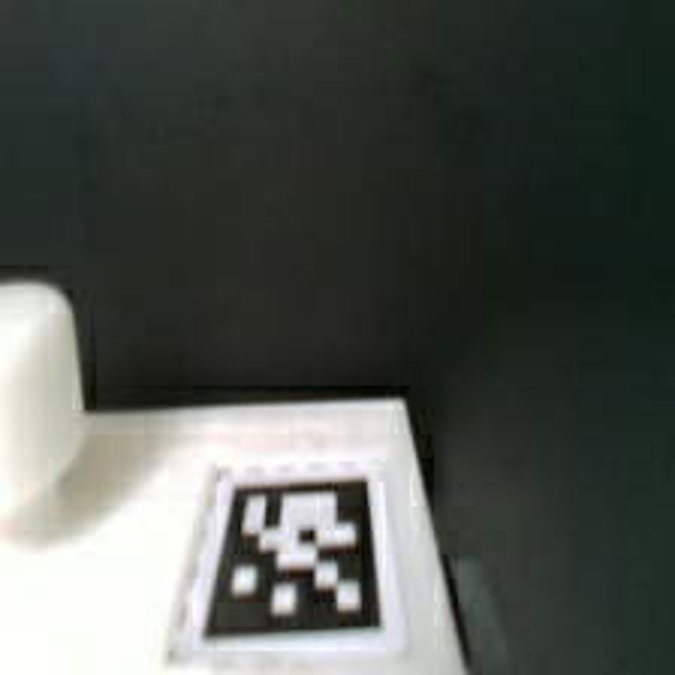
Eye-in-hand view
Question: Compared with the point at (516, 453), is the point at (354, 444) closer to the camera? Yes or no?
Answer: yes

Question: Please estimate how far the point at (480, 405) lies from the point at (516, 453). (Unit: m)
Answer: about 0.010 m

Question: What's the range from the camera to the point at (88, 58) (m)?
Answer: about 0.084 m

